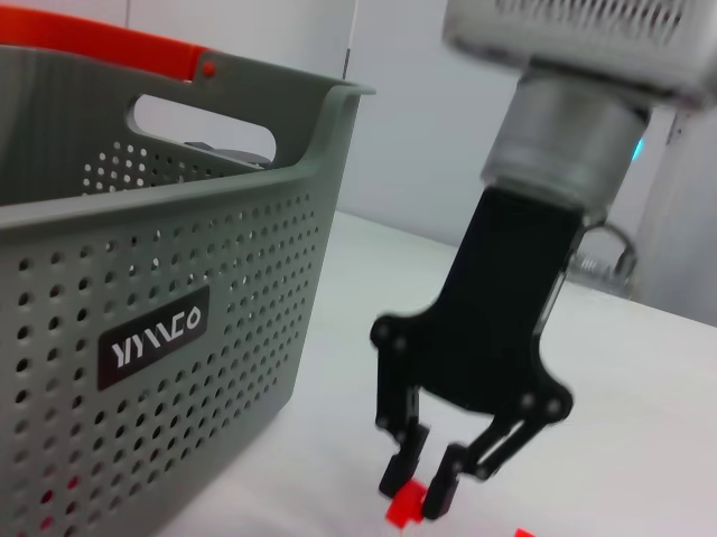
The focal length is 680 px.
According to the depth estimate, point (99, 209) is 192 millimetres from the camera.
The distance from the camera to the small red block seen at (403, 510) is 297 millimetres.
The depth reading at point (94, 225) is 198 millimetres.
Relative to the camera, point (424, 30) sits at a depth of 831 millimetres.
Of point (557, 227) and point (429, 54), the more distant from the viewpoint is point (429, 54).
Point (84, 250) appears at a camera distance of 199 millimetres.
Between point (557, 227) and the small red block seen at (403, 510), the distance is 138 millimetres.
